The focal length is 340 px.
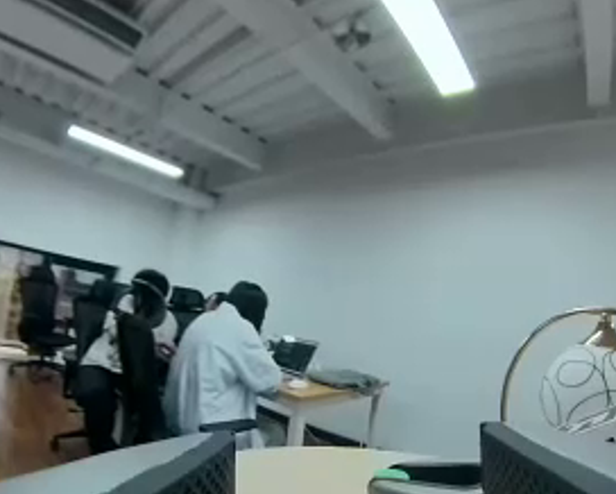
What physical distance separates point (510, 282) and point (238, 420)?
6.293 feet

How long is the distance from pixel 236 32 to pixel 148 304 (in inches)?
82.52

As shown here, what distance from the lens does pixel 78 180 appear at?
4097mm

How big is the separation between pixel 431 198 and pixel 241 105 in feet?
6.780

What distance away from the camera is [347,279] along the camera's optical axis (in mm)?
3005

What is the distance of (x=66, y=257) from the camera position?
4076 millimetres

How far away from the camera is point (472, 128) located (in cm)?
240.9

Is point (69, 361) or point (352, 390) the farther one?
point (69, 361)

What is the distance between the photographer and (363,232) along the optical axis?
300.3 cm

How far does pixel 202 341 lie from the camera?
1442 mm

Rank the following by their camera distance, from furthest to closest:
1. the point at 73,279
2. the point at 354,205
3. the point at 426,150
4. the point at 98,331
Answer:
the point at 73,279 > the point at 354,205 > the point at 426,150 > the point at 98,331

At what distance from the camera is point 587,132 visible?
190.7 centimetres

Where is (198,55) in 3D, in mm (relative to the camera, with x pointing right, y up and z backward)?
(-939, 1574, -2634)

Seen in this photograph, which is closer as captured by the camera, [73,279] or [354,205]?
[354,205]

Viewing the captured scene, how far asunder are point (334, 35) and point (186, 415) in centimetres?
189.4

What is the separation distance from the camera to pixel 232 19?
2.191 m

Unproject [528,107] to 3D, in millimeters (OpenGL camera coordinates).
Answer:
(1612, 1070, -2132)

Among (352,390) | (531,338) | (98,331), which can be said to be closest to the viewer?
(531,338)

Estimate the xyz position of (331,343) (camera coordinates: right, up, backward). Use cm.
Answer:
(19.9, -85.8, -297.2)

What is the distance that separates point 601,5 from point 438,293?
2.105 metres

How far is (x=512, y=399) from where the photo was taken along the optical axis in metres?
1.912

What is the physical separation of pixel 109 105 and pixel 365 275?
330.6 centimetres

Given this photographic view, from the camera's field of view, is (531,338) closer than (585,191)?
Yes
